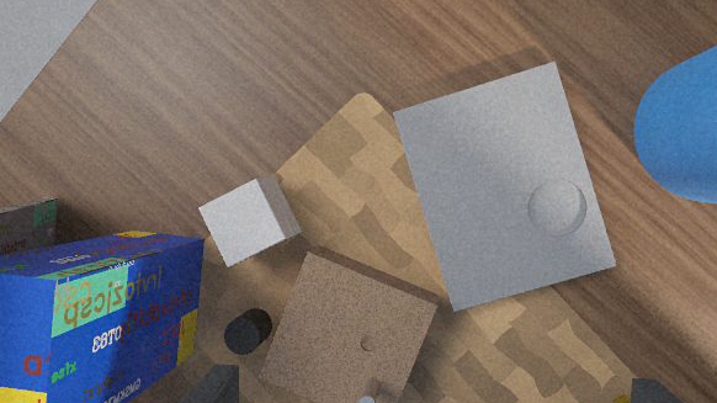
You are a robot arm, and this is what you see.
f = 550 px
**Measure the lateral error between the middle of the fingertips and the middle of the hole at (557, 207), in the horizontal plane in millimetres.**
88

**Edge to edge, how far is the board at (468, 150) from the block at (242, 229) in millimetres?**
87

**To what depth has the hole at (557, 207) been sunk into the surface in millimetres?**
4

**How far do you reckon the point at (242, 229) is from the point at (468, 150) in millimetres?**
157

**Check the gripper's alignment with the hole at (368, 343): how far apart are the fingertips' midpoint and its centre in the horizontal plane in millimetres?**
68

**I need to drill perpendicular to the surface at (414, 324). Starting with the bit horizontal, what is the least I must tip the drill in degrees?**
90

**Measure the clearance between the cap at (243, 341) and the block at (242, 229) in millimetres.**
36

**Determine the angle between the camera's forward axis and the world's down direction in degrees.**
8

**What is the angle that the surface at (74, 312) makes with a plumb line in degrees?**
0

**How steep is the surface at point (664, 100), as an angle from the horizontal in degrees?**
89

